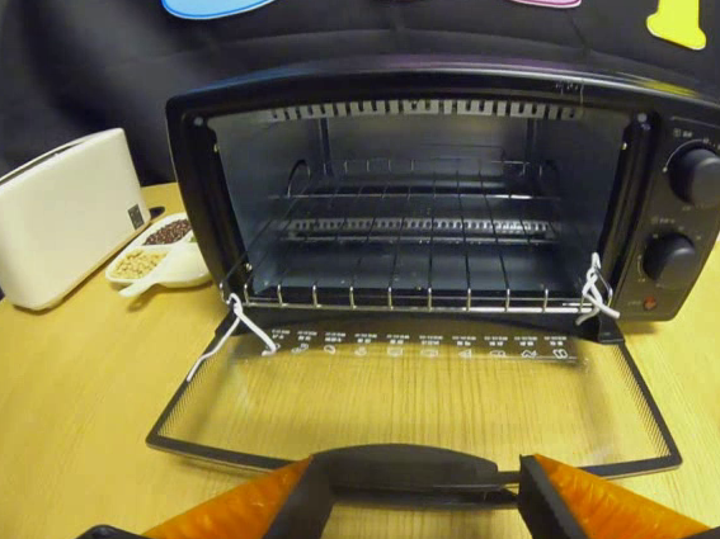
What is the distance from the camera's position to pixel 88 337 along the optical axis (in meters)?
0.346

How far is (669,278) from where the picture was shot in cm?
21.1

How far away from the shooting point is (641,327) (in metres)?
0.275

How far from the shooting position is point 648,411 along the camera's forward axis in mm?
205

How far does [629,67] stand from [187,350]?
858mm

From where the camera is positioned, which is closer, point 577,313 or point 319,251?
point 577,313

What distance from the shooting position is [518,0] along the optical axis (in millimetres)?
534

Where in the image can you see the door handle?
(410, 468)

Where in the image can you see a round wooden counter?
[17,421]

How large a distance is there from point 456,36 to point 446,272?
1.807 ft

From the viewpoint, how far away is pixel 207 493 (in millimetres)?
198

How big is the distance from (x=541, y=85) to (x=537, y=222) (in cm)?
19.5

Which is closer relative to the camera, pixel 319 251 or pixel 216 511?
pixel 216 511

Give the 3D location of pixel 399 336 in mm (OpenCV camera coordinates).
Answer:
(29, 57, 302)

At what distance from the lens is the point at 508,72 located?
16.9cm

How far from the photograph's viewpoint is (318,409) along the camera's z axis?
0.821ft

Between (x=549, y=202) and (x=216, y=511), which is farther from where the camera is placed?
(x=549, y=202)

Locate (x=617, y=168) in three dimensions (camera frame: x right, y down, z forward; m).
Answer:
(0.140, -0.069, 0.193)

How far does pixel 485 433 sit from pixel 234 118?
0.828 feet
